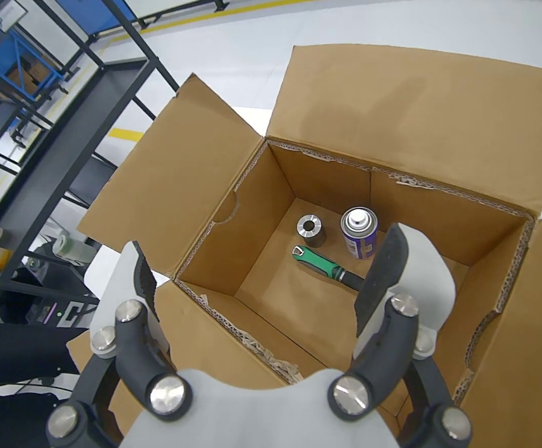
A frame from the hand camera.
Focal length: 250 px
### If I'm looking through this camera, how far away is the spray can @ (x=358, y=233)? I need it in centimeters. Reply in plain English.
The spray can @ (x=358, y=233) appears at a camera distance of 30.5 cm.

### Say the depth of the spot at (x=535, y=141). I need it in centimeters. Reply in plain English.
The spot at (x=535, y=141) has a depth from the camera of 19.4 cm.

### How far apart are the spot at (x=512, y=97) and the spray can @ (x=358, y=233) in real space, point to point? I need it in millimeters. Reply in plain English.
The Euclidean distance from the spot at (x=512, y=97) to the spray can @ (x=358, y=233) measures 200 mm.

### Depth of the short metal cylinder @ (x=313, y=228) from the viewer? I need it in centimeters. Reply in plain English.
The z-distance from the camera to the short metal cylinder @ (x=313, y=228) is 39.5 cm.

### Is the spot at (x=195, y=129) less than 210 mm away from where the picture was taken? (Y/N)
N

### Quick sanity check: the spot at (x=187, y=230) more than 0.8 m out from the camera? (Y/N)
N

